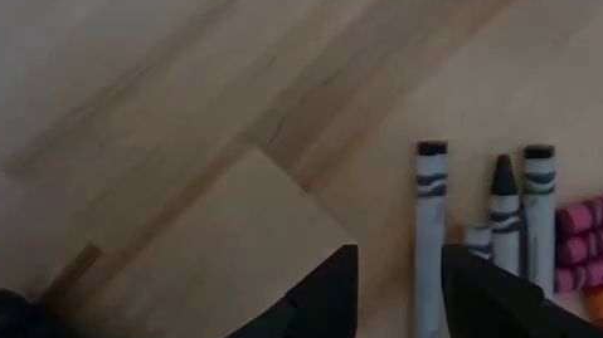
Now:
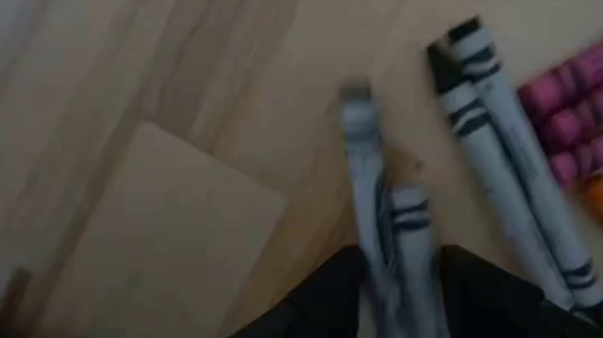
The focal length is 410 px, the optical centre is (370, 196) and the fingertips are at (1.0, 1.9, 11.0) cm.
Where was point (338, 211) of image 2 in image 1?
[393, 262]
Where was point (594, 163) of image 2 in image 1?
[586, 283]
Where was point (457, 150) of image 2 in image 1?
[490, 241]
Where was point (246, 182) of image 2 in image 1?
[325, 220]
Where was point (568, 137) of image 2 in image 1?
[575, 258]
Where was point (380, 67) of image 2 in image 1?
[458, 159]
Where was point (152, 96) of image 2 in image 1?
[271, 125]
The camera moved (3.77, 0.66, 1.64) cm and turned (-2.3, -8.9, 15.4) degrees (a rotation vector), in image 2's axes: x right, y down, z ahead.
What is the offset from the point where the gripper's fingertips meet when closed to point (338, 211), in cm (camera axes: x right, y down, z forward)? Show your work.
In image 1: (393, 262)
Lens distortion: small
Without the rotation = (393, 262) rotated by (2.3, 8.9, -15.4) degrees = (472, 230)
Shift in x = 472 − 338 = 134 px
Pixels from centre = 472 − 370 = 102 px
Depth = (focal length × move right − pixels from centre × move ahead) / shift = (410 × 3.77 − 102 × 1.64) / 134 = (1545.7 − 167.28) / 134 = 1378.42 / 134 = 10.3 cm
Right of the camera = (x − centre x) × depth / focal length = (338 − 370) × 10.3 / 410 = -0.8 cm
Down from the camera = (y − centre y) × depth / focal length = (211 − 196) × 10.3 / 410 = 0.4 cm
Offset = (right, down, depth) − fingertips = (-0.8, 0.4, 10.3) − (1.0, 1.9, 11.0) = (-1.8, -1.5, -0.7) cm
Would the fingertips close on that exact spot? maybe
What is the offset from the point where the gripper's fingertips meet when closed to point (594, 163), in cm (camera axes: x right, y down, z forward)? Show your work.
In image 1: (586, 283)
Lens distortion: small
Without the rotation = (586, 283) rotated by (2.3, 8.9, -15.4) degrees = (689, 199)
Shift in x = 689 − 594 = 95 px
Pixels from centre = 689 − 370 = 319 px
Depth = (focal length × move right − pixels from centre × move ahead) / shift = (410 × 3.77 − 319 × 1.64) / 95 = (1545.7 − 523.16) / 95 = 1022.54 / 95 = 10.8 cm
Right of the camera = (x − centre x) × depth / focal length = (594 − 370) × 10.8 / 410 = 5.9 cm
Down from the camera = (y − centre y) × depth / focal length = (163 − 196) × 10.8 / 410 = -0.9 cm
Offset = (right, down, depth) − fingertips = (5.9, -0.9, 10.8) − (1.0, 1.9, 11.0) = (4.9, -2.8, -0.2) cm
Would the fingertips close on that exact spot? no
